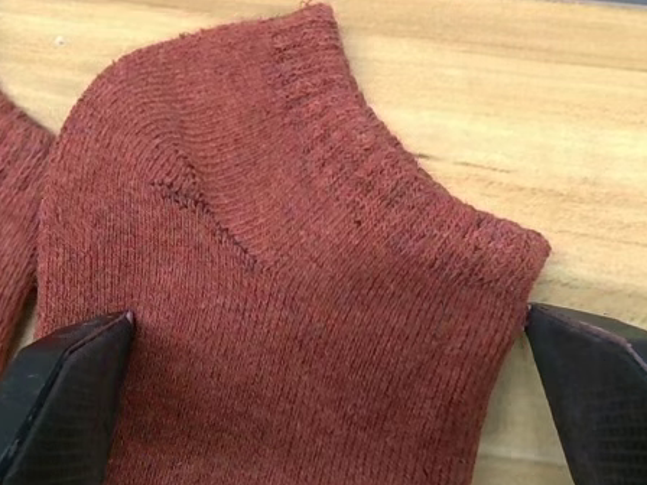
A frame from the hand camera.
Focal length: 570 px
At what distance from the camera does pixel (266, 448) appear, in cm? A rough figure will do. around 9 cm
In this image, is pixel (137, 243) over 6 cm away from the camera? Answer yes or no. yes
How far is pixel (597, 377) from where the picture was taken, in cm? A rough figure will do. around 8 cm
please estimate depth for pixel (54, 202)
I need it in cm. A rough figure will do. around 10 cm
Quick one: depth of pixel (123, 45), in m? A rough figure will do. around 0.13 m
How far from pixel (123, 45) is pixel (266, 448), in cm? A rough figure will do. around 9 cm
